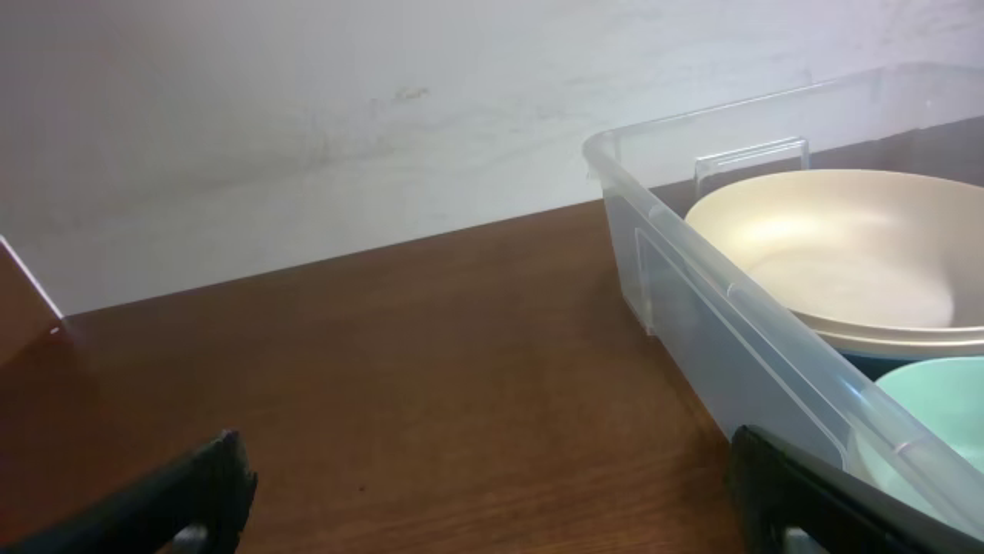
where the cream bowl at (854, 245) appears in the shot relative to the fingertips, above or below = above
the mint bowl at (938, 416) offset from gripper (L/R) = 7.8 inches to the right
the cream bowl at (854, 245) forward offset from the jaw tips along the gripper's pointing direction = 10.9 inches
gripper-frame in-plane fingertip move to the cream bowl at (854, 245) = 10.7 inches to the right, then 2.8 inches down
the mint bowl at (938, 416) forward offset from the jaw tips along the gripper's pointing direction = 3.9 inches
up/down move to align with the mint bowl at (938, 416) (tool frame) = 3.1 inches down
